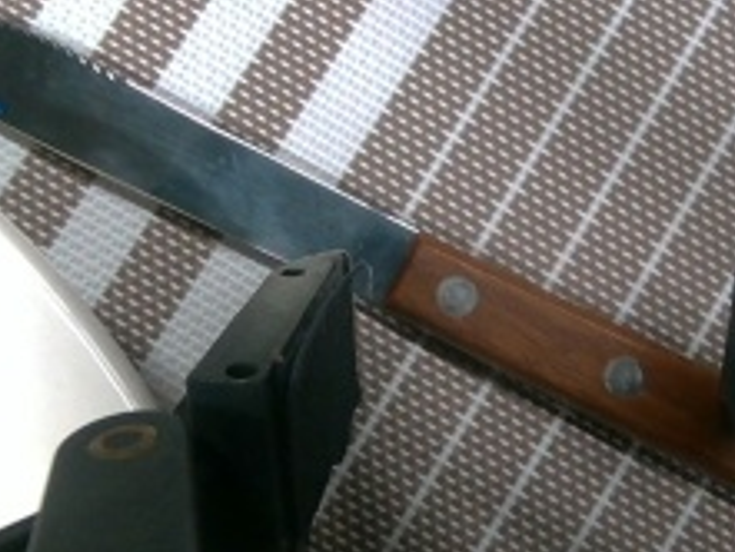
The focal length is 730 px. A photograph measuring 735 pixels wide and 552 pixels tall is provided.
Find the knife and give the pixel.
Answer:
(330, 237)

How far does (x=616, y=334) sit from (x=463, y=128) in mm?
41

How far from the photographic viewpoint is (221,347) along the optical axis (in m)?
0.075

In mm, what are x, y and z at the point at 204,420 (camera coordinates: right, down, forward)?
(-15, 13, 70)

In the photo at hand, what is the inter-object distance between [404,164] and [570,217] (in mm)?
28

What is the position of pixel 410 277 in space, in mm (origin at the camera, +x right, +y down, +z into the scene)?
(7, 0, 110)

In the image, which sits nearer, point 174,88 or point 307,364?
point 307,364

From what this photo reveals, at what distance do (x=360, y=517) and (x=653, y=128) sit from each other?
79 mm

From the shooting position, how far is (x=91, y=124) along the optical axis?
0.125 metres

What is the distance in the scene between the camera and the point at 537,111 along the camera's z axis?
116mm

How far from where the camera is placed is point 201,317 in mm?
122

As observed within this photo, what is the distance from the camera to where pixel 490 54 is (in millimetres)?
117

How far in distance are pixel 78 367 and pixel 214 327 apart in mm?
36

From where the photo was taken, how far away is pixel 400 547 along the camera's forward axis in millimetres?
117

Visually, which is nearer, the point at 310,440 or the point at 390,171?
the point at 310,440

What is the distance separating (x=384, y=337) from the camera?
118mm

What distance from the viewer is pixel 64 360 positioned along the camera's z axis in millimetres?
86
